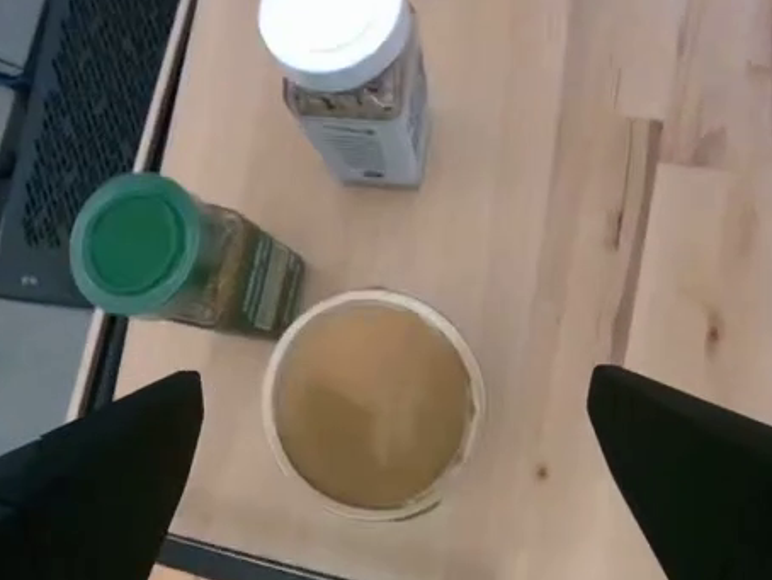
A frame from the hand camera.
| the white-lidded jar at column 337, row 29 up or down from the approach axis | up |
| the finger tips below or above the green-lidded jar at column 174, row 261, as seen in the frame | below |
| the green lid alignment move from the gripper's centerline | left: 0.076 metres, up: 0.019 metres |
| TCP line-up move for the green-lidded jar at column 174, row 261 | left: 0.064 metres, up: 0.010 metres |
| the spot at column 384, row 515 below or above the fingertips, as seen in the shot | below |
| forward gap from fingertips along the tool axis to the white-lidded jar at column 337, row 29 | 0.083 metres |
